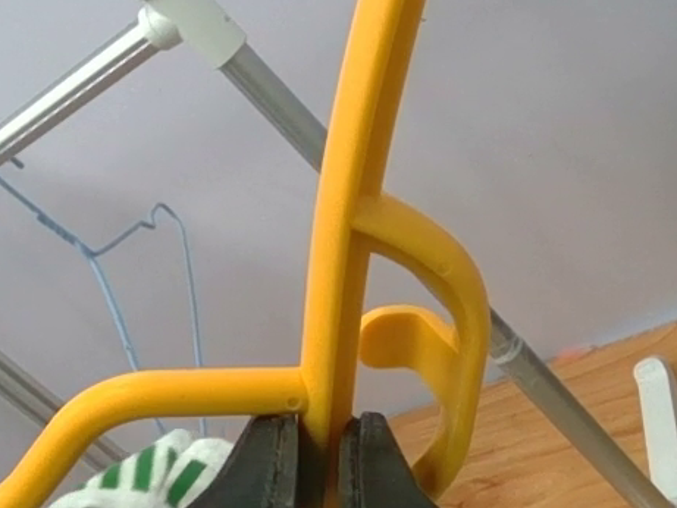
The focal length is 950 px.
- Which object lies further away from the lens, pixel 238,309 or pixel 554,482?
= pixel 238,309
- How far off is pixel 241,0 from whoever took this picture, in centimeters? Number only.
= 78.9
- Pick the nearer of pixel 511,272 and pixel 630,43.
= pixel 630,43
